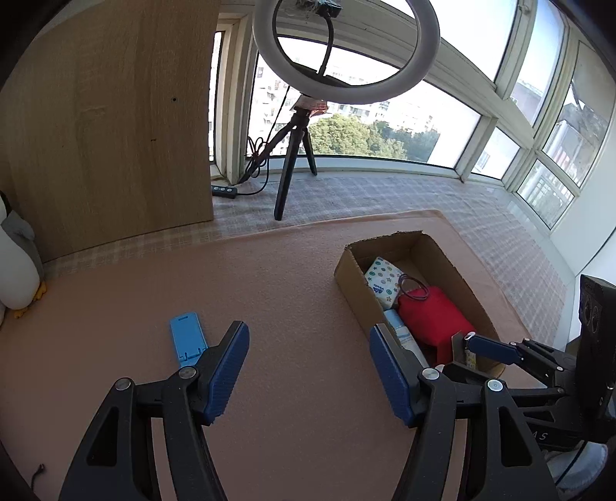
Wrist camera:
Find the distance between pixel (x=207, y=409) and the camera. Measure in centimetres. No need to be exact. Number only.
6
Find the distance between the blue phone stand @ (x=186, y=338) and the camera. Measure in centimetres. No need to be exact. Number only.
23
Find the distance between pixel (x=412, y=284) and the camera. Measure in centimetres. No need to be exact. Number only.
35
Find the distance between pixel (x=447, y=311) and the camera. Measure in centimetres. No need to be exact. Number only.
29
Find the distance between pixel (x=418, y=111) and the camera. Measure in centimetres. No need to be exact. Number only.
55
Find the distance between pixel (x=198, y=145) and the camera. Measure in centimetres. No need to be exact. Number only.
29
